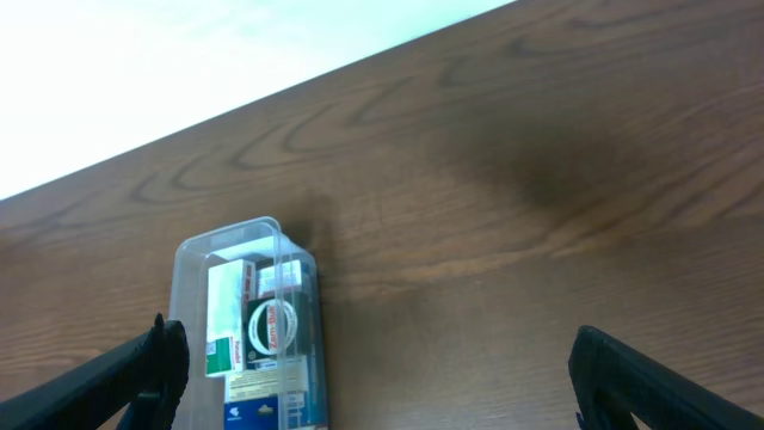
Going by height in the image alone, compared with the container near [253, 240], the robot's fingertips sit lower.
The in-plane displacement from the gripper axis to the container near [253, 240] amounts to 144 mm left and 139 mm down.
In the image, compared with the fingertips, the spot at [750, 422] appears lower.
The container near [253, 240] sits 372 mm from the gripper's fingertips.
